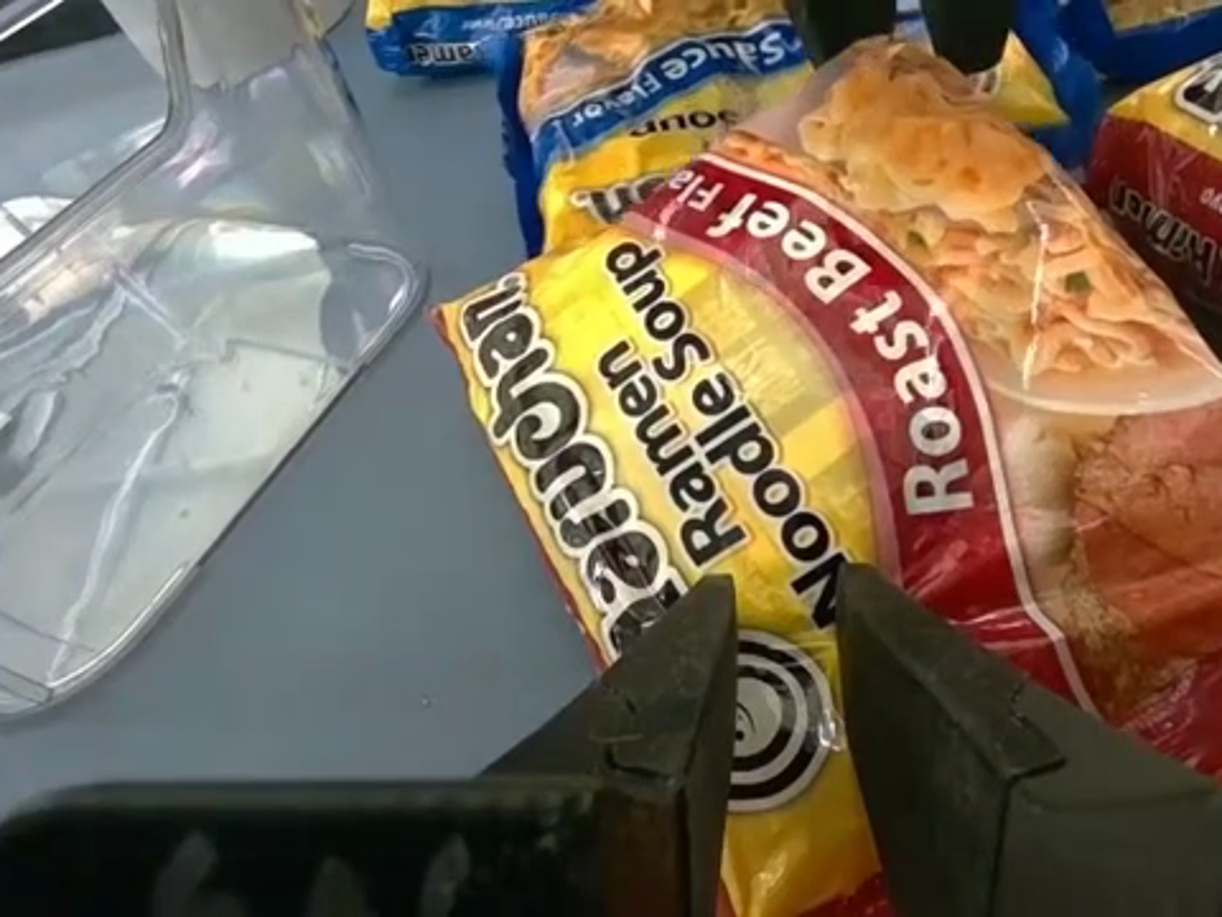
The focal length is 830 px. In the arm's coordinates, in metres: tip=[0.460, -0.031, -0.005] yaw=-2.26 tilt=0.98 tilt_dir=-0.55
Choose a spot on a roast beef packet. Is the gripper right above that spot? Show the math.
Roast beef packet: at (961, 485)
Where the gripper would land: (788, 610)
Gap right in the picture ~ 0.025 m
Gap up in the picture ~ 0.011 m
Picture right, in the arm's axes = (cos(yaw), sin(yaw)) = (cos(-2.26), sin(-2.26)) = (-0.636, -0.772)
Picture up, in the arm's axes = (-sin(yaw), cos(yaw)) = (0.772, -0.636)
Move = gap right * picture right + gap up * picture up = 0.025 * (-0.636, -0.772) + 0.011 * (0.772, -0.636) = (-0.007, -0.026) m
New position = tip + move = (0.460, -0.031) + (-0.007, -0.026) = (0.453, -0.057) m
Distance to move = sqrt((-0.007)**2 + (-0.026)**2) = 0.027 m
Lined up (within 0.02 m)? 0.027 >= 0.02, so no
